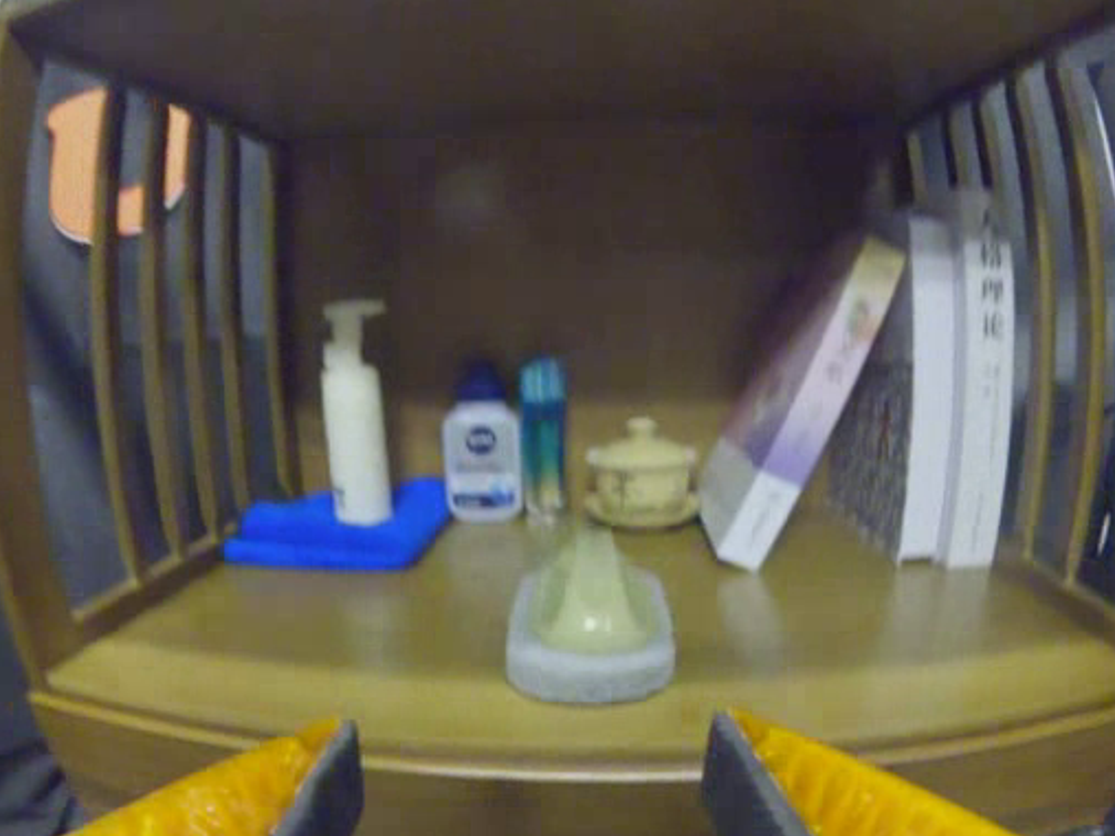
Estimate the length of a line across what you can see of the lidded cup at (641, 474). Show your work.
Physical size ≈ 8.0 cm
Opposite edges: (583, 474), (696, 474)
Size in the image = 696 - 583 = 113 px
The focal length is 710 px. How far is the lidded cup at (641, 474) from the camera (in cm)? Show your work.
Depth = focal length * physical size / size in the image = 710 * 8.0 / 113 = 50.3 cm
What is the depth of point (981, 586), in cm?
34.7
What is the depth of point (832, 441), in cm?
53.6
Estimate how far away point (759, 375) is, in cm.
51.0
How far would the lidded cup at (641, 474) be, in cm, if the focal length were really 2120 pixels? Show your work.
Depth = focal length * physical size / size in the image = 2120 * 8.0 / 113 = 150.1 cm
